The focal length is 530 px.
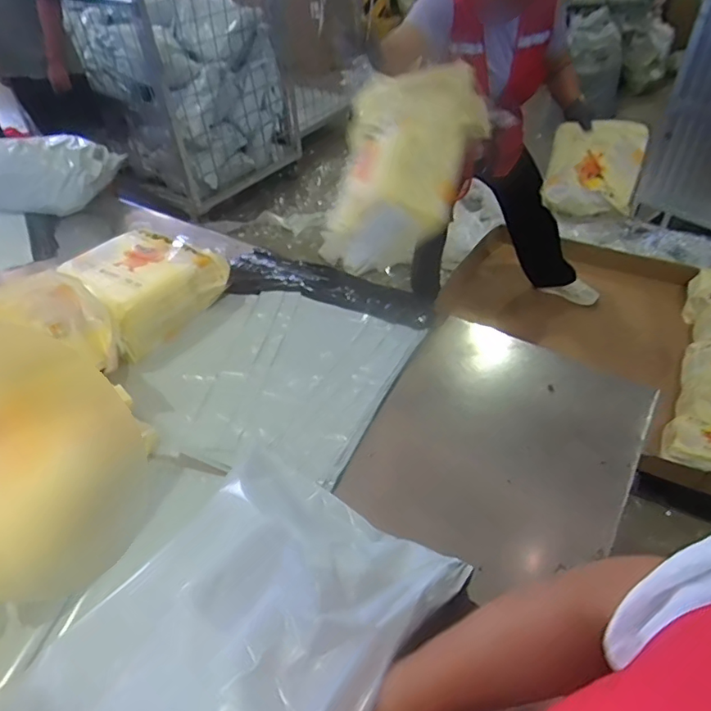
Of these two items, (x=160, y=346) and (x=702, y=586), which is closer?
(x=702, y=586)

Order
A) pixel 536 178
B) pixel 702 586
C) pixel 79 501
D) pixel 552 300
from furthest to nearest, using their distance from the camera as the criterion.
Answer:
pixel 552 300 → pixel 536 178 → pixel 79 501 → pixel 702 586

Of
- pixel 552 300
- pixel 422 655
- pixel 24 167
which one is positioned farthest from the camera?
pixel 552 300

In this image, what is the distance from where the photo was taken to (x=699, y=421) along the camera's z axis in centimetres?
165.1

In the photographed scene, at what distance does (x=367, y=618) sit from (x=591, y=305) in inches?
80.21

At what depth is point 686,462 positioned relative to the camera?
5.076ft

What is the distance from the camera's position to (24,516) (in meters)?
0.664

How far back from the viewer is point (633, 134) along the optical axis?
4.616 feet

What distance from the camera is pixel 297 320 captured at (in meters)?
1.007

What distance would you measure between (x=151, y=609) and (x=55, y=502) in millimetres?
263

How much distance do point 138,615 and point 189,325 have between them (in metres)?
0.616

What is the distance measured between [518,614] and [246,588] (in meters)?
0.251

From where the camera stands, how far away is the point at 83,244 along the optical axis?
4.399ft

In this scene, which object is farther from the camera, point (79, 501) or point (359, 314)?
point (359, 314)

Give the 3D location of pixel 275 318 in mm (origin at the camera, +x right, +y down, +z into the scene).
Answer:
(-154, -72, 1017)

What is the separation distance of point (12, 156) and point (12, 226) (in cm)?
17.1

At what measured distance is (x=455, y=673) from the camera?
427 mm

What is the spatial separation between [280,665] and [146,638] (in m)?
0.134

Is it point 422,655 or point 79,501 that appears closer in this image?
point 422,655

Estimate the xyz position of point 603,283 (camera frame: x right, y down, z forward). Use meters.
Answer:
(1.068, -0.309, 2.268)

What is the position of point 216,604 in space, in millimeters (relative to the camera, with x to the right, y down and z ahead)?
(-132, 236, 500)

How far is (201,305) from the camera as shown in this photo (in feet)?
3.360

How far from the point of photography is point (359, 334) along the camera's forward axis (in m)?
0.977
